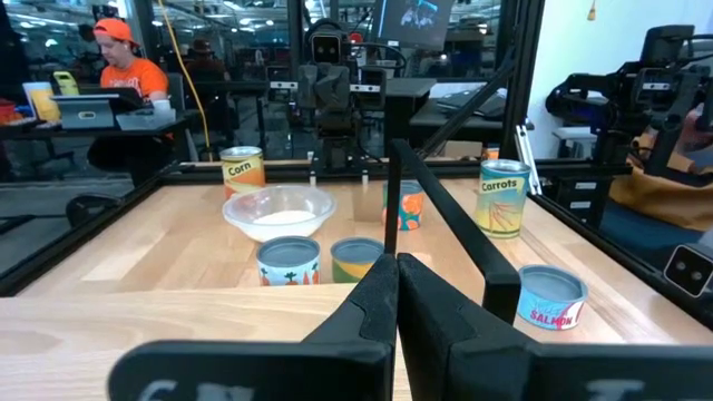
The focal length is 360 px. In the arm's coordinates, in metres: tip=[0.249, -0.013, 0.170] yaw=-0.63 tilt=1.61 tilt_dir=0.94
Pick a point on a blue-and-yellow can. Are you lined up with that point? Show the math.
Blue-and-yellow can: pixel (504, 185)
Going straight down, the gripper lands: below the image
Error right in the image ≈ 0.183 m
Error up in the image ≈ 0.370 m
Image right, in the arm's axes = (cos(yaw), sin(yaw)) = (cos(-0.63), sin(-0.63)) = (0.808, -0.589)
Image up, in the arm's axes = (-sin(yaw), cos(yaw)) = (0.589, 0.808)
Move = error right × image right + error up × image up = 0.183 × (0.808, -0.589) + 0.370 × (0.589, 0.808) = (0.366, 0.191) m
Goal = tip + move = (0.249, -0.013) + (0.366, 0.191) = (0.615, 0.178) m
Distance to move = √(0.366² + 0.191²) = 0.413 m
Lined up (within 0.02 m)? 0.413 ≥ 0.02, so no
